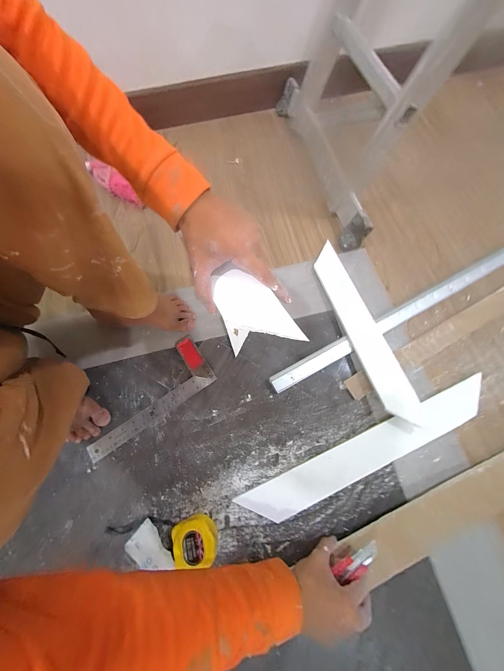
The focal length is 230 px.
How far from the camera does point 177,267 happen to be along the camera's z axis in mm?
643

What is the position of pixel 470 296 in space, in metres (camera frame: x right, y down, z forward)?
(0.566, -0.102, 0.585)

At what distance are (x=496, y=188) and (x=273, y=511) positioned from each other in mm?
1124

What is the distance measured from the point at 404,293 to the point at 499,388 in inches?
11.64

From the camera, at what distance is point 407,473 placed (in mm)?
466

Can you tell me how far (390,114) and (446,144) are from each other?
51.6 centimetres

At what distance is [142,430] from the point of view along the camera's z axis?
0.495 meters

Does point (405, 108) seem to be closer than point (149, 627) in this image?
No

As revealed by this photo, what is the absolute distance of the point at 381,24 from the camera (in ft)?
2.390

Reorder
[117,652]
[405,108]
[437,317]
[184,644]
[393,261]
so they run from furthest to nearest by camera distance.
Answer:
1. [393,261]
2. [437,317]
3. [405,108]
4. [184,644]
5. [117,652]

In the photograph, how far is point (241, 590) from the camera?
0.314 metres

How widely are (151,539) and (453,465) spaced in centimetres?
62.1

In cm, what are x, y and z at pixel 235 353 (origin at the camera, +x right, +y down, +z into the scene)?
(-3.9, 4.4, 54.0)

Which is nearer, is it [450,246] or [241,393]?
[241,393]

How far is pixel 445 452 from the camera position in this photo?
477 millimetres

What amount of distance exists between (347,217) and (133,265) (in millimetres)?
571

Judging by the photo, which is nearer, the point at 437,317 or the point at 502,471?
the point at 502,471

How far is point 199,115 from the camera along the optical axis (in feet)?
2.888

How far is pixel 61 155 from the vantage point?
175 mm

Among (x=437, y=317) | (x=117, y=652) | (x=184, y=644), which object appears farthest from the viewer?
(x=437, y=317)

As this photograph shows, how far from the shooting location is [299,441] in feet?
1.602

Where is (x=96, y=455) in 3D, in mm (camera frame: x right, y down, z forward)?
(-331, 256, 481)

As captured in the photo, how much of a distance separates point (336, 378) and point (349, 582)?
334 millimetres
